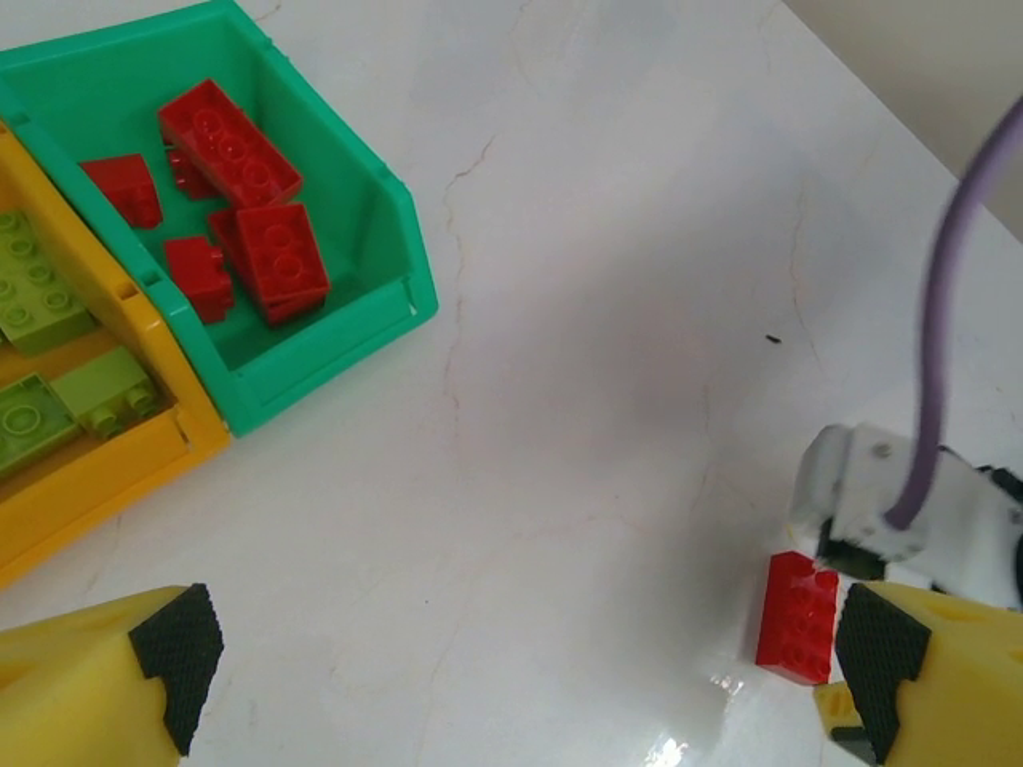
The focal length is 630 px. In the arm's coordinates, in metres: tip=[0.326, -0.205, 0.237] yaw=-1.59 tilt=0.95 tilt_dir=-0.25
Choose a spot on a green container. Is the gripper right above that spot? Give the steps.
Green container: at (83, 96)
Where the gripper would land: (375, 668)
Gap right in the picture ≈ -0.160 m
Gap up in the picture ≈ 0.235 m
Picture right, in the arm's axes = (cos(yaw), sin(yaw)) = (cos(-1.59), sin(-1.59)) = (-0.019, -1.000)
Picture up, in the arm's axes = (-sin(yaw), cos(yaw)) = (1.000, -0.019)
Move = gap right × picture right + gap up × picture up = -0.160 × (-0.019, -1.000) + 0.235 × (1.000, -0.019) = (0.238, 0.156) m
Target = tip + move = (0.326, -0.205) + (0.238, 0.156) = (0.564, -0.049) m
Length of the move = √(0.238² + 0.156²) = 0.285 m
Lined up (within 0.02 m)? 0.285 ≥ 0.02, so no
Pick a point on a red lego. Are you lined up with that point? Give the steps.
Red lego: at (796, 630)
Where the gripper would land: (375, 668)
Gap right in the picture ≈ 0.216 m
Gap up in the picture ≈ 0.017 m
Picture right, in the arm's axes = (cos(yaw), sin(yaw)) = (cos(-1.59), sin(-1.59)) = (-0.019, -1.000)
Picture up, in the arm's axes = (-sin(yaw), cos(yaw)) = (1.000, -0.019)
Move = gap right × picture right + gap up × picture up = 0.216 × (-0.019, -1.000) + 0.017 × (1.000, -0.019) = (0.013, -0.216) m
Target = tip + move = (0.326, -0.205) + (0.013, -0.216) = (0.339, -0.421) m
Length of the move = √(0.013² + (-0.216)²) = 0.216 m
Lined up (within 0.02 m)? 0.216 ≥ 0.02, so no
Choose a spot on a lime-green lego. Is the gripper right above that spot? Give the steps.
Lime-green lego: at (107, 392)
Where the gripper would land: (375, 668)
Gap right in the picture ≈ -0.123 m
Gap up in the picture ≈ 0.103 m
Picture right, in the arm's axes = (cos(yaw), sin(yaw)) = (cos(-1.59), sin(-1.59)) = (-0.019, -1.000)
Picture up, in the arm's axes = (-sin(yaw), cos(yaw)) = (1.000, -0.019)
Move = gap right × picture right + gap up × picture up = -0.123 × (-0.019, -1.000) + 0.103 × (1.000, -0.019) = (0.105, 0.121) m
Target = tip + move = (0.326, -0.205) + (0.105, 0.121) = (0.431, -0.084) m
Length of the move = √(0.105² + 0.121²) = 0.160 m
Lined up (within 0.02 m)? 0.160 ≥ 0.02, so no
